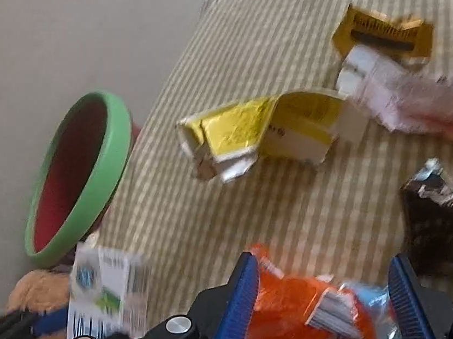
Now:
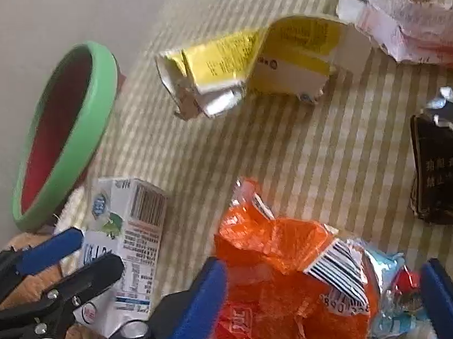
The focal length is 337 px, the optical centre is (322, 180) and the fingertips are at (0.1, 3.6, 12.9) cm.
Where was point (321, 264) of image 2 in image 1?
[322, 312]
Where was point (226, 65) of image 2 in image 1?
[239, 134]
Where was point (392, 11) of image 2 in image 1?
[387, 82]
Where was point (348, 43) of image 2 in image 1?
[347, 116]
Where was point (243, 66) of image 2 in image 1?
[254, 134]
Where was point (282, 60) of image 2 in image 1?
[288, 128]
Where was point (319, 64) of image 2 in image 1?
[322, 134]
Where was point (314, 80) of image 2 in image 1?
[317, 148]
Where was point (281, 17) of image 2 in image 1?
[287, 87]
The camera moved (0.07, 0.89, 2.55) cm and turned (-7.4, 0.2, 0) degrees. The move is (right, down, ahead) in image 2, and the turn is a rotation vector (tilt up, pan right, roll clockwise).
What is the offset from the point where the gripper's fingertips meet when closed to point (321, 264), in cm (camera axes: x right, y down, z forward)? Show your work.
In image 1: (322, 312)
Lens distortion: small
With the camera's turn undone = (322, 312) rotated by (7.4, -0.2, 0) degrees = (321, 264)
Disparity in x = 321 - 321 = 0 px, too small to triangulate
Depth by eye ~ 10.6 cm
Right of the camera = (x - centre x) * depth / focal length = (321 - 322) * 10.6 / 337 = 0.0 cm
Down from the camera = (y - centre y) * depth / focal length = (264 - 180) * 10.6 / 337 = 2.6 cm
From the fingertips = (right, down, depth) - fingertips = (0.0, 2.6, 10.6) - (0.1, 3.6, 12.9) = (-0.1, -1.0, -2.3) cm
Is that point where the fingertips would close? maybe
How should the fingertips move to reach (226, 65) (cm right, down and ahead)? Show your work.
In image 1: (239, 134)
Lens distortion: too large to triangulate
Depth by eye ~ 17.1 cm
Right of the camera ~ -5.2 cm
Down from the camera ~ -6.3 cm
From the fingertips = (right, down, depth) - fingertips = (-5.2, -6.3, 17.1) - (0.1, 3.6, 12.9) = (-5.3, -9.9, 4.2) cm
Is that point where the fingertips would close? no
